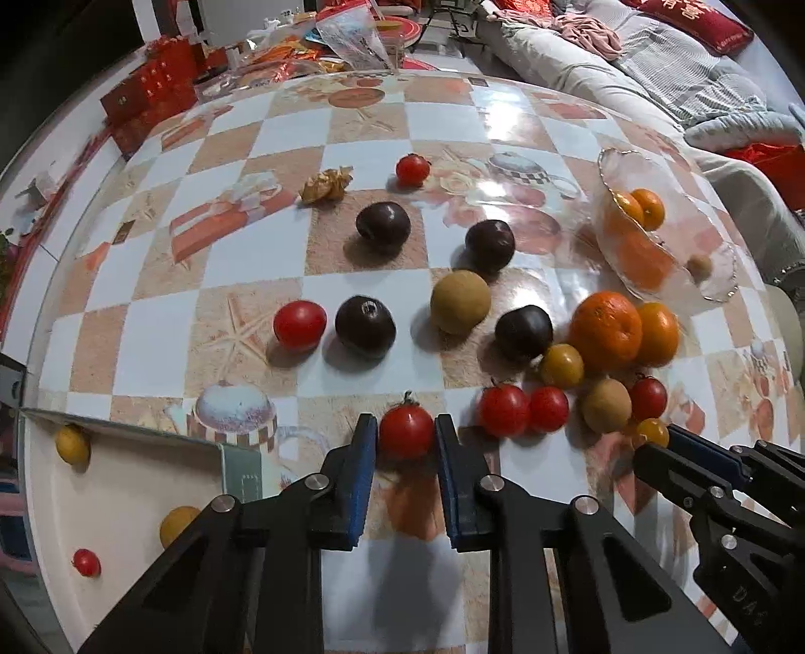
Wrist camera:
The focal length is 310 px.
(1) Tell me how far into the scene the red tomato sits, measured from the camera.
Solution: I'd estimate 11 centimeters.
(2) teleop here, will the red tomato fit between the pads at 1 centimeter open?
Solution: No.
(3) Tell me the distance between the checkered desk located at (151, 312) and the red tomato located at (406, 432).
Solution: Roughly 17 centimeters.
